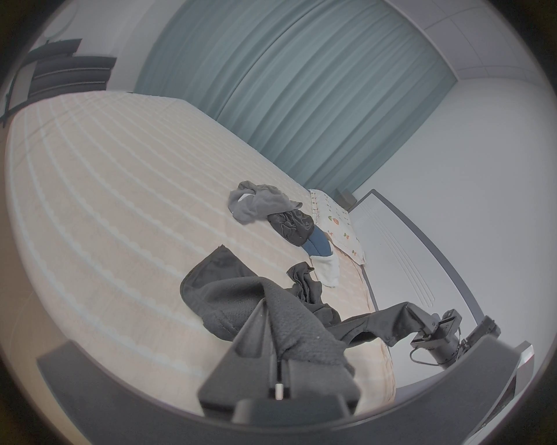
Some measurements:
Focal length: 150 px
[request] Find the depth of the point at <227, 233>. Use cm. Leave out the unit.
[reply] 40.6
[request] Please tell me the depth of the point at <317, 263> as seen from the camera. Use cm. Leave out the unit.
[reply] 55.8
[request] Give me the depth of the point at <153, 267>. Use cm. Leave out the unit.
[reply] 22.4
[request] Could you estimate how far the point at <384, 147> is from the camera in cm? Leave out the unit.
[reply] 132.5
[request] Depth of the point at <316, 137> from the viewer in cm? Leave out the unit.
[reply] 136.9
[request] What's the camera's distance to the point at <315, 169> in cm? Leave out the unit.
[reply] 154.1
[request] what's the real distance the point at <153, 267> to the point at <317, 263>
Use cm. Leave out the unit.
[reply] 51.2
